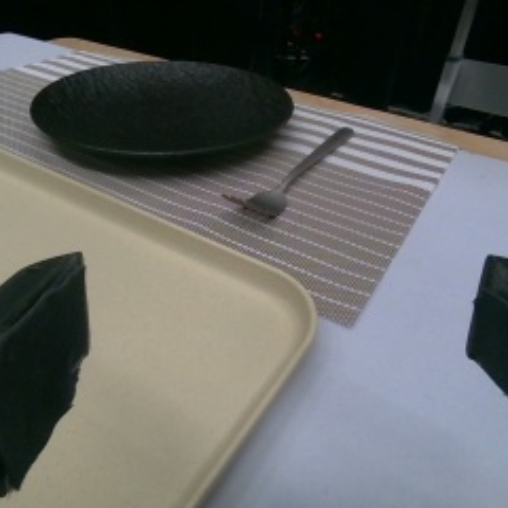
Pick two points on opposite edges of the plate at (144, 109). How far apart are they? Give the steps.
True size ≈ 20.1 cm
Opposite edges: (30, 109), (291, 109)
Size in pixels = 291 − 30 = 261 px
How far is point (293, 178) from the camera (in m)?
0.32
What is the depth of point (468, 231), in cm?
27.9
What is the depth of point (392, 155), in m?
0.36
